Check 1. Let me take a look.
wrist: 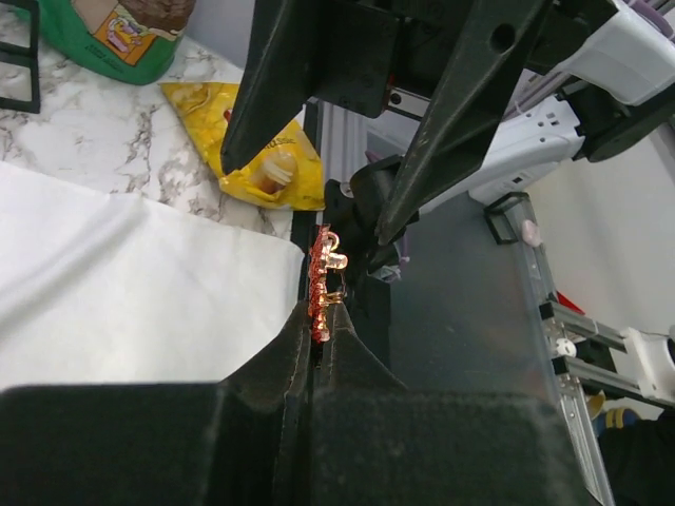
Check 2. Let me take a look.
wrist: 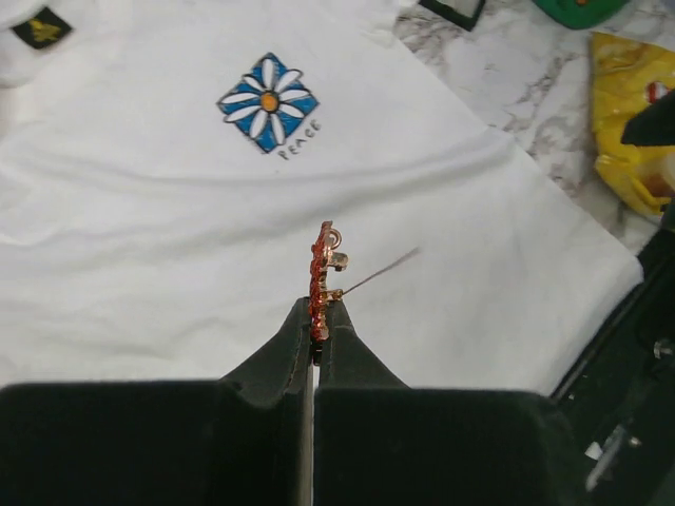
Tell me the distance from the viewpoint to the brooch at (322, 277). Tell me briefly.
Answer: It's about 12.8 cm away.
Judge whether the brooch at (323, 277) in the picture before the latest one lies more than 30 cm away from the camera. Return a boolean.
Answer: False
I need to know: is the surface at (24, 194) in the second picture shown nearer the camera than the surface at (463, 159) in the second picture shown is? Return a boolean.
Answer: True
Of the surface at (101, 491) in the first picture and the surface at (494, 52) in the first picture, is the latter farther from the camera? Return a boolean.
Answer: True
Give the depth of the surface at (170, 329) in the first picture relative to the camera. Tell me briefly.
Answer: 40.0 cm from the camera.
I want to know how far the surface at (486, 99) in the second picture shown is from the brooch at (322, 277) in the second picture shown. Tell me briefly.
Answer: Estimated: 38.9 cm.
